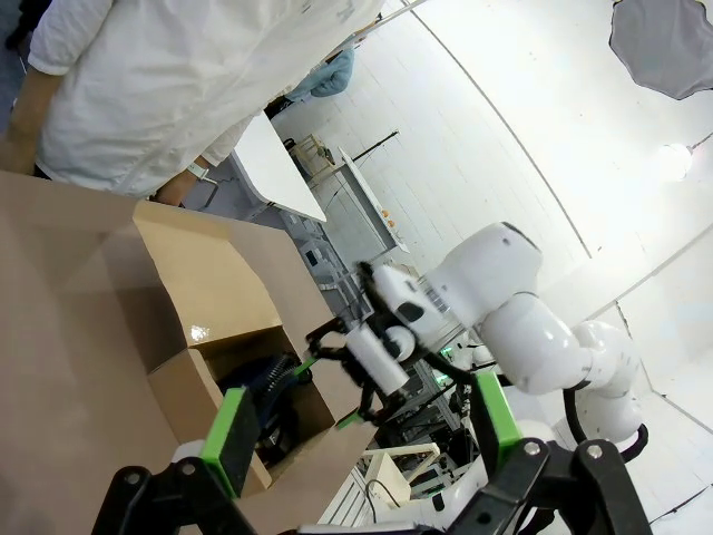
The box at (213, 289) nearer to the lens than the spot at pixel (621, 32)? Yes
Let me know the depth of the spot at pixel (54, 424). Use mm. 282 mm
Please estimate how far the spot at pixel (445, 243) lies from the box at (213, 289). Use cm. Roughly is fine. 388 cm
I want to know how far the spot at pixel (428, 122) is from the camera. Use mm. 4228 mm
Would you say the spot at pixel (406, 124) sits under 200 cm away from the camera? No
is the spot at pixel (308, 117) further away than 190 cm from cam Yes
